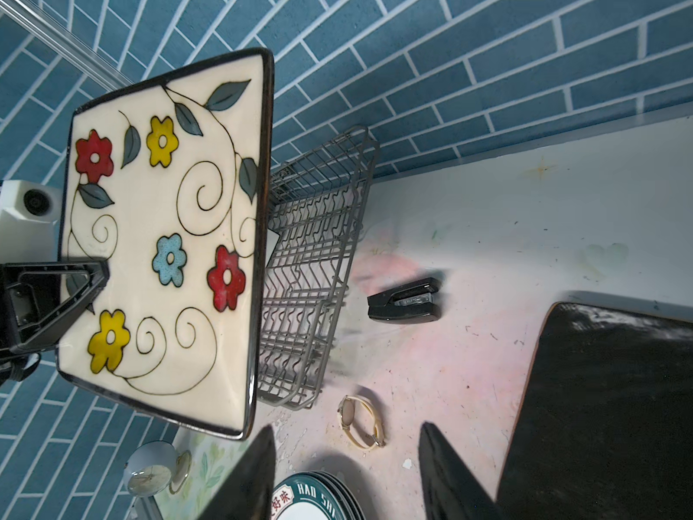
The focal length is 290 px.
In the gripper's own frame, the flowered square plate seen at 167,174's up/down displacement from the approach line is 5 centimeters up.
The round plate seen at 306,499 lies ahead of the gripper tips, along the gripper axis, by 14 centimeters.
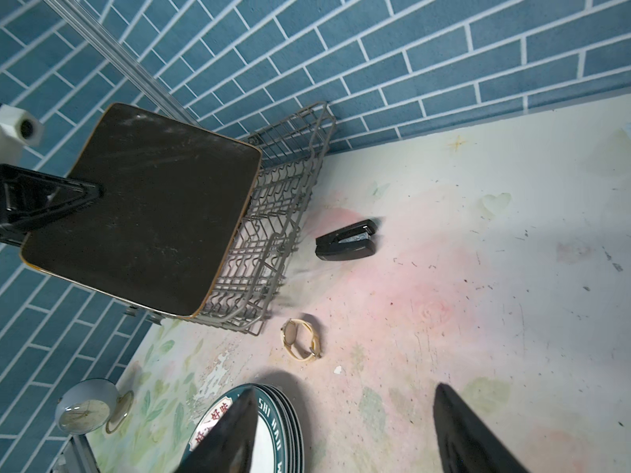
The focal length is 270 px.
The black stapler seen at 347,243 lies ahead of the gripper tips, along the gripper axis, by 31 centimeters.
